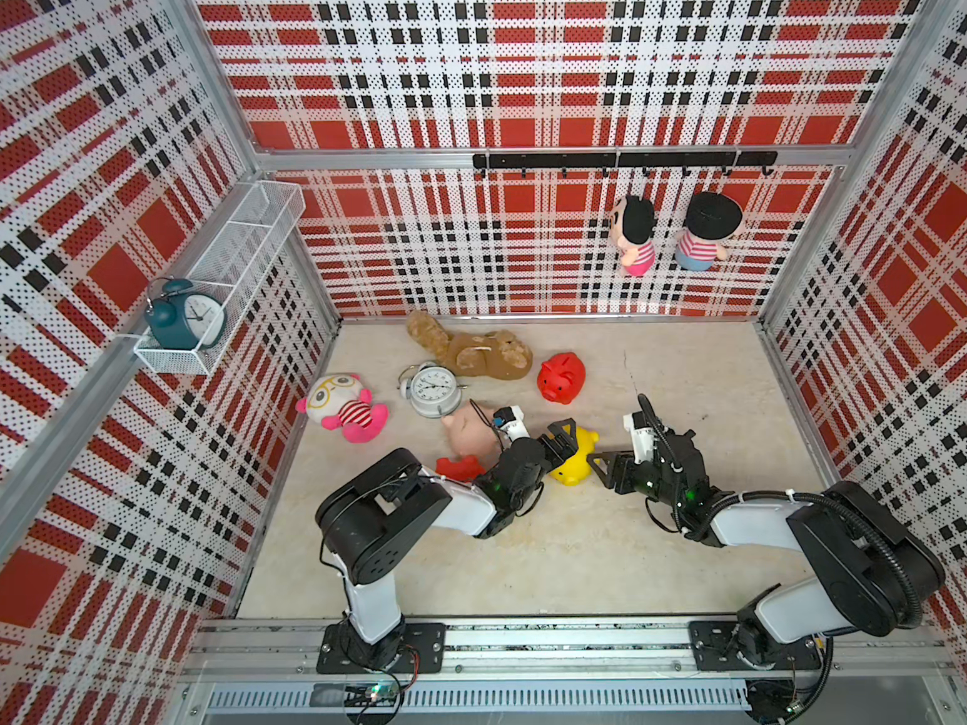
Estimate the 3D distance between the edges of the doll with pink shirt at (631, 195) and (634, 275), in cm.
17.0
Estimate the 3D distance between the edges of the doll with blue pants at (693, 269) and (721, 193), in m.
0.17
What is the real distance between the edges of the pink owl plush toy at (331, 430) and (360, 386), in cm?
11.4
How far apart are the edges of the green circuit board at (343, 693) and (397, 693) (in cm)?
10.6
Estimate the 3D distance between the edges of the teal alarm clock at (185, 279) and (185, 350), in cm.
10.9
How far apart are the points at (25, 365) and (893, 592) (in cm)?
94.4
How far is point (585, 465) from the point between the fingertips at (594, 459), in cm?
2.6
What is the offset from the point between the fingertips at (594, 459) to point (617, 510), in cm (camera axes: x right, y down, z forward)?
4.6, 10.3, 1.0
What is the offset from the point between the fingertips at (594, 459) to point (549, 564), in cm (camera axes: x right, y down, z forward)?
-9.0, 17.8, -5.9
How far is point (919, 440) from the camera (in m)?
0.80
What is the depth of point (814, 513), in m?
0.48
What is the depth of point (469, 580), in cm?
82.4
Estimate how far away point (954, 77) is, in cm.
72.4
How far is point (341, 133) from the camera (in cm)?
89.0
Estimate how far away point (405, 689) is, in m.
0.71
